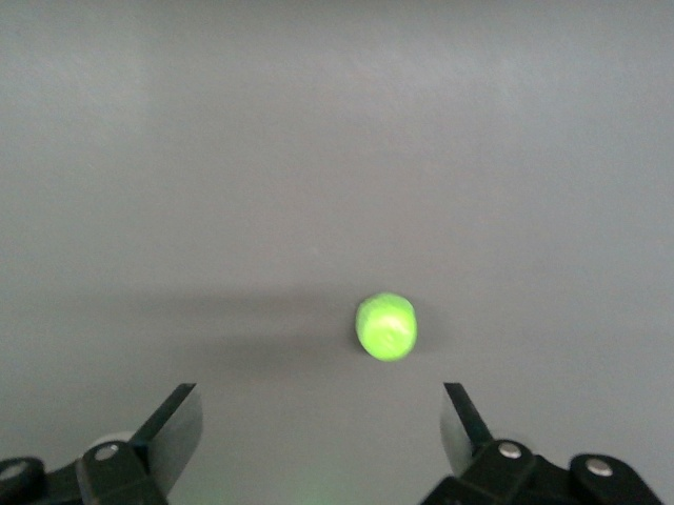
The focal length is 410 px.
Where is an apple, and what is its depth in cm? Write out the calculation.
Pixel: (385, 326)
Edge pixels: (386, 293), (386, 361)
Apparent size = 361 - 293 = 68 px
Real size ≈ 8.3 cm
Depth = focal length × real size / apparent size = 410 × 8.3 / 68 = 50.0 cm
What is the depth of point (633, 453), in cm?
56.4
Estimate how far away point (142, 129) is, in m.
0.487
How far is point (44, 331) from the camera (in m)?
0.540
